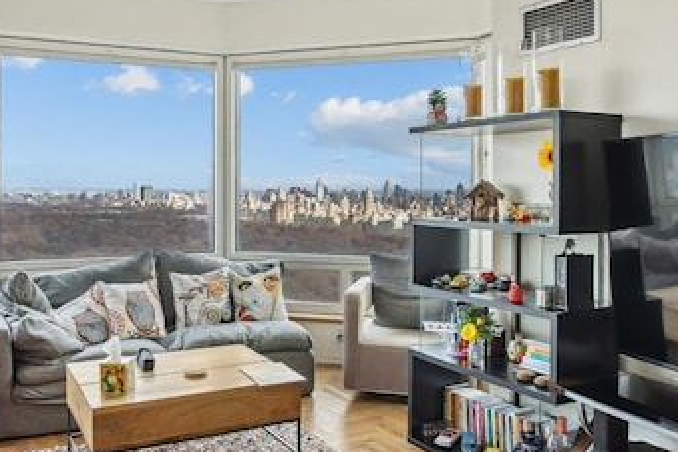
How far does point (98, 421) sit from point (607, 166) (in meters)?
2.25

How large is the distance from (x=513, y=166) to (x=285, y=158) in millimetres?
2005

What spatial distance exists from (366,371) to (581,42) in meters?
2.24

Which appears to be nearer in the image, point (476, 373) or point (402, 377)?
point (476, 373)

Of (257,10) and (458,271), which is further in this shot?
(257,10)

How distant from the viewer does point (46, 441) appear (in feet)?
10.7

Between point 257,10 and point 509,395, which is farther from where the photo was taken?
point 257,10

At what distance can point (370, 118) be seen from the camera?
15.3 feet

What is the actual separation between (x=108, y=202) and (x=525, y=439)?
125 inches

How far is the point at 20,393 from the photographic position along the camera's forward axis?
10.6 feet

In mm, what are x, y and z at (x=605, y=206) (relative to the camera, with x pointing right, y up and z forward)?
(1046, 87, 2662)

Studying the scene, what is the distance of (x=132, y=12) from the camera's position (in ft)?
14.3

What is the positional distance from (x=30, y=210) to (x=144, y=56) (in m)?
1.39

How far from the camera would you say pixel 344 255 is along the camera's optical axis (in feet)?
15.8

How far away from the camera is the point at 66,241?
174 inches

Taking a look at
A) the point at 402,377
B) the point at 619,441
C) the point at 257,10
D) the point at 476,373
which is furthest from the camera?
the point at 257,10

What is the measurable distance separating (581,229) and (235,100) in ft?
9.93

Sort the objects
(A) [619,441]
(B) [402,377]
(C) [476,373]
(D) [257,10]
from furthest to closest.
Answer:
1. (D) [257,10]
2. (B) [402,377]
3. (C) [476,373]
4. (A) [619,441]

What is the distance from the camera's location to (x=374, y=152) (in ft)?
15.3

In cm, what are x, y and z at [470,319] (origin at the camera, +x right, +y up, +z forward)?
(62, -44, 318)

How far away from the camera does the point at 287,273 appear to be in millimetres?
4892

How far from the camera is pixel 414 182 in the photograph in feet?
15.1

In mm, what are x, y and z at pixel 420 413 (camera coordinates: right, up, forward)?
(409, -968, 3438)
